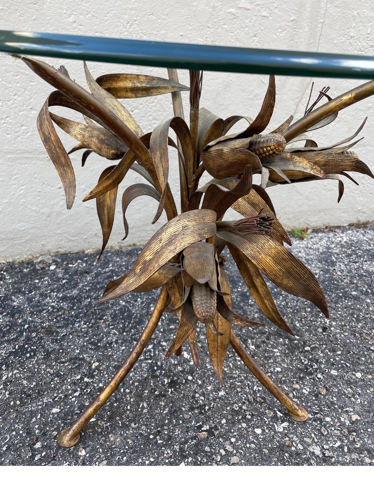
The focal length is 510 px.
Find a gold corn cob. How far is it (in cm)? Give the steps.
Position in the image: (267, 146)
Edge pixels: (249, 150), (285, 141)
Size in the image = √((285 - 249)² + (150 - 141)²) = 37 px
Real size ≈ 5.0 cm
Depth = focal length · real size / size in the image = 510 · 5.0 / 37 = 68.9 cm
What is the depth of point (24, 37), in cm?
46.5
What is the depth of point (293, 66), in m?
0.45
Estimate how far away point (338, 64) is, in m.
0.45
